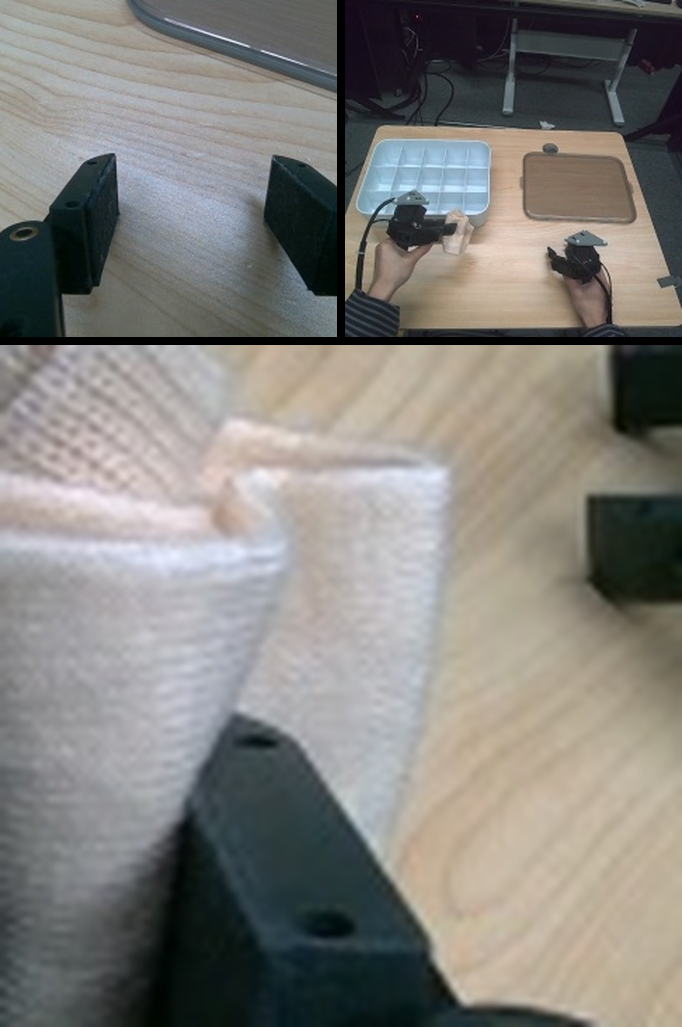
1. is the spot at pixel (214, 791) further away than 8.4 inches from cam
No.
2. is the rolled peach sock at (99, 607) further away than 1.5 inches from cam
Yes.
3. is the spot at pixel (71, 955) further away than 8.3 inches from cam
No.
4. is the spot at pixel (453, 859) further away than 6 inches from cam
Yes.
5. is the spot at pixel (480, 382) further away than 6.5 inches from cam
Yes.
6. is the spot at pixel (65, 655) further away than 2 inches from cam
Yes.
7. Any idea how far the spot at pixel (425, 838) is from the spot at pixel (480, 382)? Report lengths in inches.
5.1
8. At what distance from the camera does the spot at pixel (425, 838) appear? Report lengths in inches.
10.8
